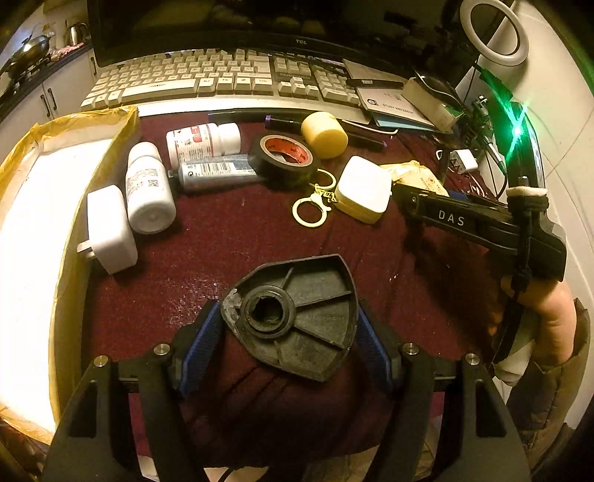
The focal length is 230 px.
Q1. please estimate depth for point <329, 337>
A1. That's 10.0 centimeters.

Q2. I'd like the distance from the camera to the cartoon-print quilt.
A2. I don't see the cartoon-print quilt anywhere in the frame.

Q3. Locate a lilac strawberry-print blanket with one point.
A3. The camera can't see the lilac strawberry-print blanket from here.

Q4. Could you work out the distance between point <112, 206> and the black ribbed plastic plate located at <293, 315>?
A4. Roughly 11.9 centimeters in a straight line.

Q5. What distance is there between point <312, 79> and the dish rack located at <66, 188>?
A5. I can't find the dish rack in this picture.

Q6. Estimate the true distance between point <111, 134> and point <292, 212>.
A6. Looks like 21.5 centimeters.

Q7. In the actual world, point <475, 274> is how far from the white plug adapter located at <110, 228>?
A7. Estimated: 31.6 centimeters.

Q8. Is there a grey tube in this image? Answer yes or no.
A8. yes

